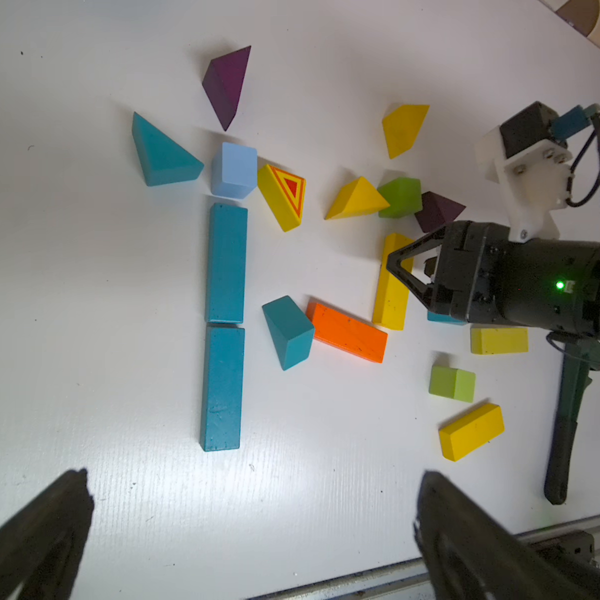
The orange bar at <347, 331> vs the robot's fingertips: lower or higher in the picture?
Higher.
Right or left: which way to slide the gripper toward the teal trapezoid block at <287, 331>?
Right.
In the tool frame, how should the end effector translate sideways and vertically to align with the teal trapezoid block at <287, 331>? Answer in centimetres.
Right by 2.8 centimetres; down by 6.1 centimetres.
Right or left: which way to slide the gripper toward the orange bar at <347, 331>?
Right.
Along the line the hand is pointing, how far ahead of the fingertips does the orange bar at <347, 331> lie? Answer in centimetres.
20.5 centimetres.
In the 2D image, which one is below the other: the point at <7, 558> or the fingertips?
The point at <7, 558>.
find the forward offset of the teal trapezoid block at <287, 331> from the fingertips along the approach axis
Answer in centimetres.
17.6 centimetres.
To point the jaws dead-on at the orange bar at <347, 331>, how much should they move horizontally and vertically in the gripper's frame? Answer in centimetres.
Right by 8.8 centimetres; down by 7.9 centimetres.
